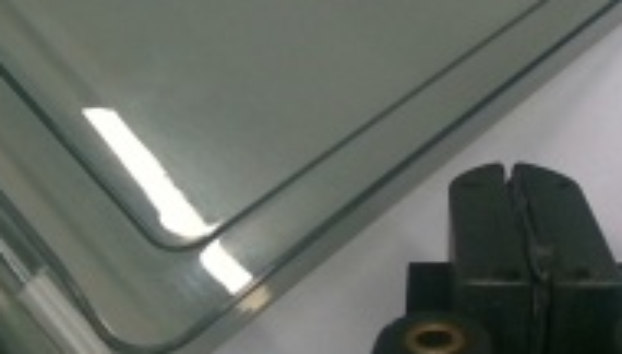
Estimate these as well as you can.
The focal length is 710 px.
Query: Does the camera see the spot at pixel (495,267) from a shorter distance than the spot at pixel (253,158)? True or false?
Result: True
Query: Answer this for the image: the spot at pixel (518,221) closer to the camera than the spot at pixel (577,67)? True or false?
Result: True
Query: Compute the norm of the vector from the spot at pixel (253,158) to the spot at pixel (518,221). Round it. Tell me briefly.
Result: Best guess: 2 inches.
